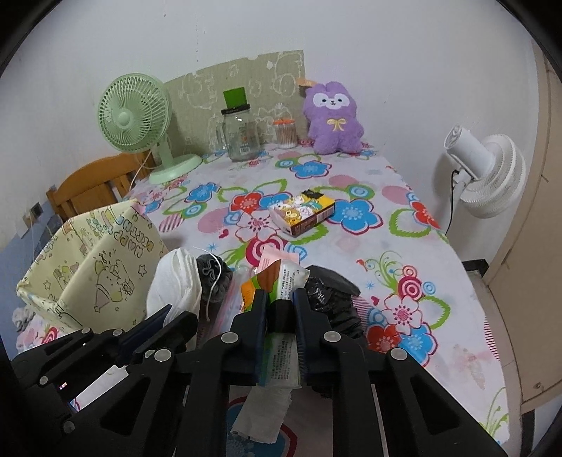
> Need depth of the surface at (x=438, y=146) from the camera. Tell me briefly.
The camera is 53.5 cm from the surface at (x=438, y=146).
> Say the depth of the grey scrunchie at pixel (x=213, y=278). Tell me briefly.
17.1 cm.
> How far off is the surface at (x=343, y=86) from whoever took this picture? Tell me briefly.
I'd estimate 45.8 cm.
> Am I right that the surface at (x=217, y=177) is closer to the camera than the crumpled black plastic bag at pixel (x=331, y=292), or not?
no
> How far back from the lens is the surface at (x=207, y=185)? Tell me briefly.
About 42.8 cm from the camera.
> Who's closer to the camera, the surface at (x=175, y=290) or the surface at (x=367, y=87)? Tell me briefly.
I'd say the surface at (x=175, y=290).
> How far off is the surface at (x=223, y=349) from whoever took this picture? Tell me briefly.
I'd say 7.1 cm.
